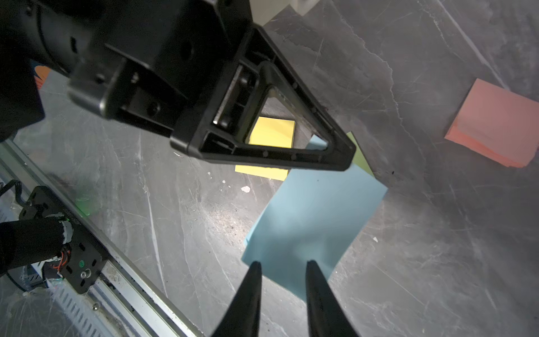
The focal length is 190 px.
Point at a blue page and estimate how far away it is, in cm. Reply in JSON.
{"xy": [322, 205], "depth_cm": 10.2}
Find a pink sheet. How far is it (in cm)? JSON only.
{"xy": [495, 127], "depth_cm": 20.8}
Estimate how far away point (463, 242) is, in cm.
20.8
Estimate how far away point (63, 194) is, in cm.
34.2
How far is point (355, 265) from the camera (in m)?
0.228
